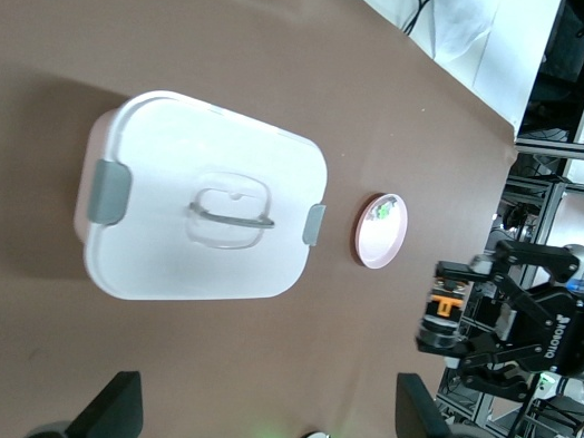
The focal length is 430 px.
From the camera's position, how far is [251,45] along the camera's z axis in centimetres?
69.8

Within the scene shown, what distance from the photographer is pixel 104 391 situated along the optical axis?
5.16 inches

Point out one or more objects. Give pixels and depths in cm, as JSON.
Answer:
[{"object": "switch", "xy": [445, 304], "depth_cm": 34.6}, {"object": "box", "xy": [158, 252], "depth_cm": 50.0}]

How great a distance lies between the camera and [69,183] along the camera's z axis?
0.564m

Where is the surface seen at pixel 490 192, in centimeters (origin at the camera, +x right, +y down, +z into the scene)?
(66.8, -8.9, 144.4)

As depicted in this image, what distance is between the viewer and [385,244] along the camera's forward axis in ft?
3.491

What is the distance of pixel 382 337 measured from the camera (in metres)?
1.194

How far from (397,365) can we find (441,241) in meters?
0.398

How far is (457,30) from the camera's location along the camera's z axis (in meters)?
1.084

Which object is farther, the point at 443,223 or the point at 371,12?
the point at 443,223

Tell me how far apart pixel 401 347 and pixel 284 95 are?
2.848 ft

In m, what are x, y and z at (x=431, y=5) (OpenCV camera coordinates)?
(0.318, -0.486, 0.990)

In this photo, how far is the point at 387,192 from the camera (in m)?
1.042

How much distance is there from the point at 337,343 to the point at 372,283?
0.176 m

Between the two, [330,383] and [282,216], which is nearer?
[282,216]

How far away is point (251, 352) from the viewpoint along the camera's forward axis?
0.861 metres

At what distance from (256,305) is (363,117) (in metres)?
0.450

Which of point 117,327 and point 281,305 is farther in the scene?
point 281,305
